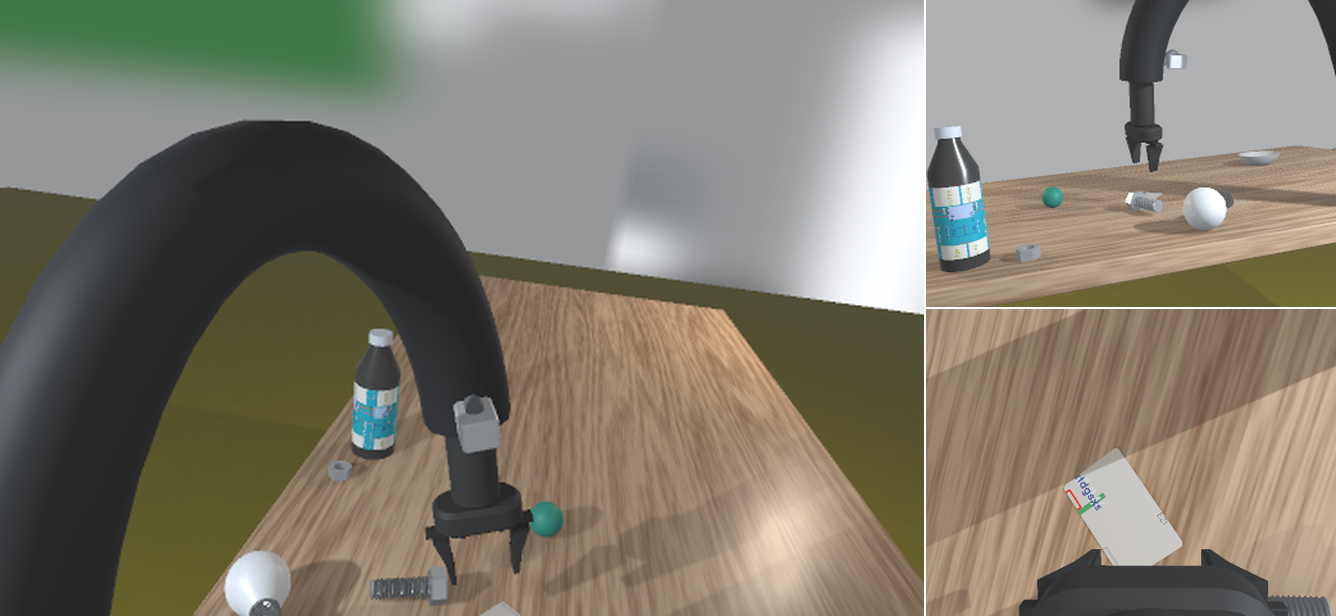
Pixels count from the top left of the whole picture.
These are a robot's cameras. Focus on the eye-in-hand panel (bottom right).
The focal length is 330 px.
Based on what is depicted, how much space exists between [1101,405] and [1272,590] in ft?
0.578

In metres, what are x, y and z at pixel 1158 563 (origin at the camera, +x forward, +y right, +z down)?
(0.238, 0.020, 0.073)

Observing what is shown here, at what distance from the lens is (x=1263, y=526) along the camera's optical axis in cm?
21.9

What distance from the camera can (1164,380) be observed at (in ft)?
0.767

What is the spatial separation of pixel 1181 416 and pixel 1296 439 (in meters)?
0.077

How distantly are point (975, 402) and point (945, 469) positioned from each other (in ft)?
0.210

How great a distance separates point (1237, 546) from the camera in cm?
22.4

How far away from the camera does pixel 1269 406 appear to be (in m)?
0.216

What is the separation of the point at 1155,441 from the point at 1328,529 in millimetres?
127

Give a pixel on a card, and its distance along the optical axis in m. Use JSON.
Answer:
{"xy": [1122, 512], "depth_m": 0.243}

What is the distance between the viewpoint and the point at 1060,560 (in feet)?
0.847

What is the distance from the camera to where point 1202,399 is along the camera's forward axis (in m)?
0.227

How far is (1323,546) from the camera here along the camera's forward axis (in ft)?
0.690

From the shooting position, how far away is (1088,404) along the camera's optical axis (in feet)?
0.817

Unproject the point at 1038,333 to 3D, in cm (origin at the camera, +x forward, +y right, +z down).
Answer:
(25.8, -7.3, -10.3)
